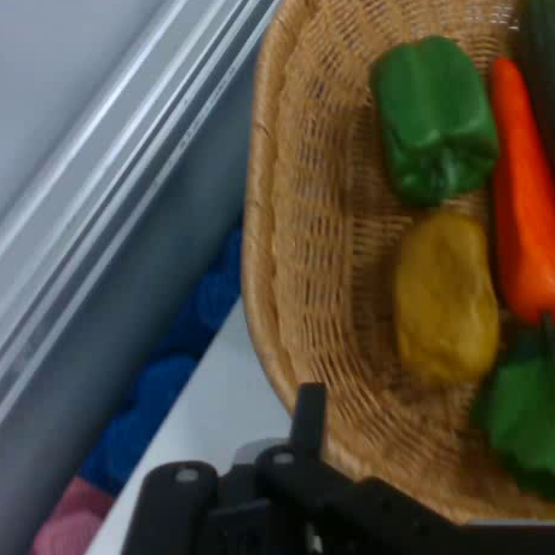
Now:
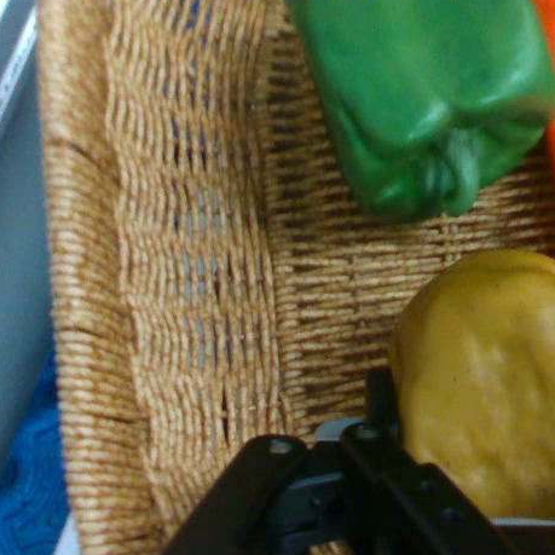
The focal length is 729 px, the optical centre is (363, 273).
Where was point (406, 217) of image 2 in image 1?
[418, 202]
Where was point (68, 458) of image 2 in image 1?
[245, 258]
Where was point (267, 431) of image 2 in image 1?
[328, 305]
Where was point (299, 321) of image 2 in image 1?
[353, 251]
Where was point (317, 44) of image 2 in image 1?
[382, 100]
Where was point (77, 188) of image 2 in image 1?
[264, 147]
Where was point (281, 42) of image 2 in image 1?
[364, 111]
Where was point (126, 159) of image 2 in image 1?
[280, 147]
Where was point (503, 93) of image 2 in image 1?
[465, 129]
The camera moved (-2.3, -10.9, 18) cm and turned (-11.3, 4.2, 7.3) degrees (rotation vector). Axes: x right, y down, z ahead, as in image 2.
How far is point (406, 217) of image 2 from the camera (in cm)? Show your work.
Same point in image 1: (418, 202)
Lens distortion: small
Corrected for the turn = (418, 202) rotated by (11.3, -4.2, -7.3) degrees = (346, 49)
Disparity in y = 49 − 217 = -168 px
Pixels from centre = 49 − 273 = -224 px
Depth = (focal length × move down − pixels from centre × move ahead) / disparity = (729 × (-10.9) − (-224) × 18) / (-168) = (-7946.1 − (-4032)) / (-168) = -3914.1 / (-168) = 23.3 cm
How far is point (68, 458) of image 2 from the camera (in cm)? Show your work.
Same point in image 1: (245, 258)
Lens distortion: small
Corrected for the turn = (245, 258) rotated by (11.3, -4.2, -7.3) degrees = (176, 130)
Disparity in y = 130 − 458 = -328 px
Pixels from centre = 130 − 273 = -143 px
Depth = (focal length × move down − pixels from centre × move ahead) / disparity = (729 × (-10.9) − (-143) × 18) / (-328) = (-7946.1 − (-2574)) / (-328) = -5372.1 / (-328) = 16.4 cm
